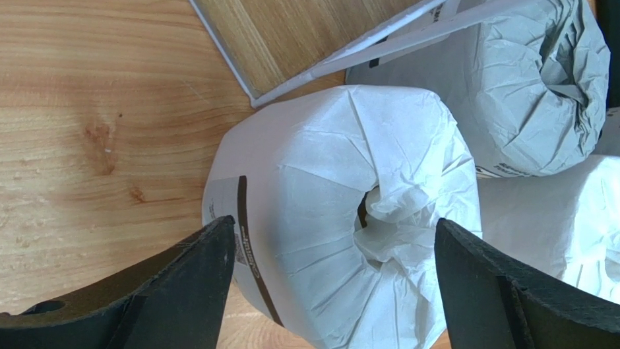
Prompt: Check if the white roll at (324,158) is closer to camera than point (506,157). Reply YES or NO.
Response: YES

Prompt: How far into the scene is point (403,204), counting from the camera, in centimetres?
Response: approx. 15.7 centimetres

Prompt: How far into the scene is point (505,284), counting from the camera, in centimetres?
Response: approx. 8.7 centimetres

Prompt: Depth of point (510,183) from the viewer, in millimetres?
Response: approx. 248 millimetres

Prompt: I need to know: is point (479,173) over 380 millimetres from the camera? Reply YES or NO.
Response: NO

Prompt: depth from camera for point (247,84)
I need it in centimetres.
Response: approx. 24.4 centimetres

